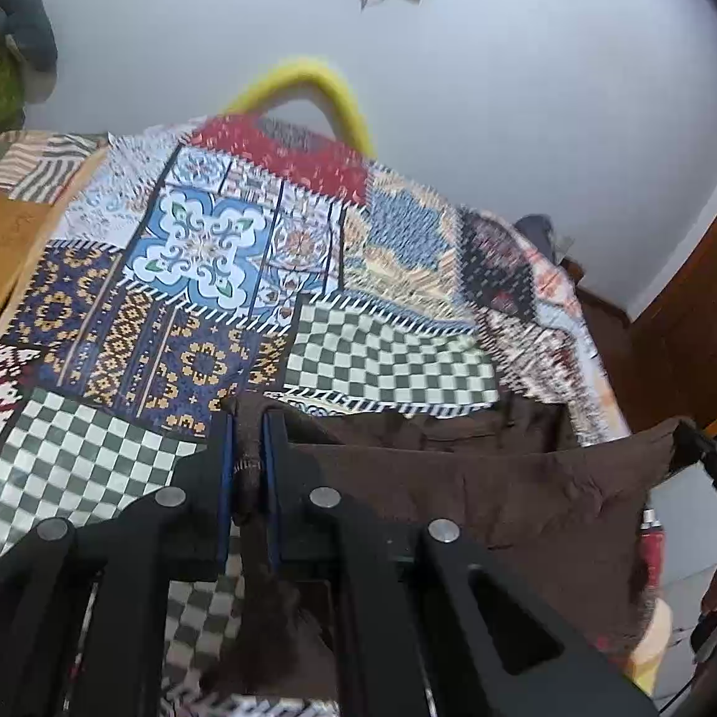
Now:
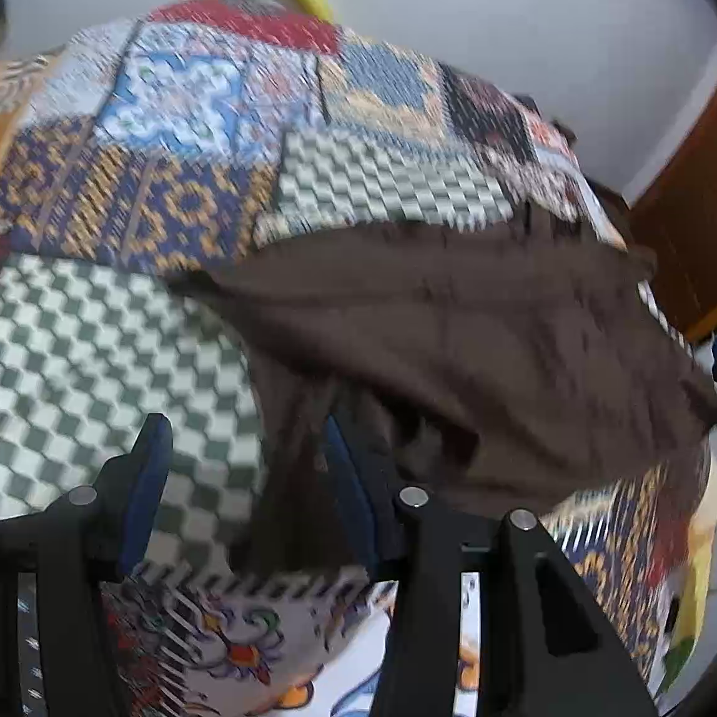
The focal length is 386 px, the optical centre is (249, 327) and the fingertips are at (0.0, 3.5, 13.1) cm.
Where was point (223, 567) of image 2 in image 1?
[194, 685]
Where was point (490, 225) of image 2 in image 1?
[473, 411]
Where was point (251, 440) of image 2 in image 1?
[228, 597]
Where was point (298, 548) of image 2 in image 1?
[252, 681]
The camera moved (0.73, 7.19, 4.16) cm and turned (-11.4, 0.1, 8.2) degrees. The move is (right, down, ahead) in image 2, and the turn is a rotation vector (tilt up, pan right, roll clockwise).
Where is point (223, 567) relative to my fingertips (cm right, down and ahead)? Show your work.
Same point in image 1: (194, 685)
Lens distortion: too large to triangulate
Estimated depth ~ 14.7 cm
Right of the camera ~ -1.2 cm
Down from the camera ~ 10.7 cm
From the fingertips = (right, down, depth) - fingertips = (-1.2, 10.7, 14.7) - (0.0, 3.5, 13.1) = (-1.2, 7.2, 1.6) cm
Is that point where the fingertips would close? no
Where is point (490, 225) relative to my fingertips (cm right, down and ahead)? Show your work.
Same point in image 1: (473, 411)
Lens distortion: too large to triangulate
Estimated depth ~ 25.8 cm
Right of the camera ~ 19.4 cm
Down from the camera ~ -8.2 cm
From the fingertips = (right, down, depth) - fingertips = (19.4, -8.2, 25.8) - (0.0, 3.5, 13.1) = (19.4, -11.7, 12.7) cm
Is that point where the fingertips would close? no
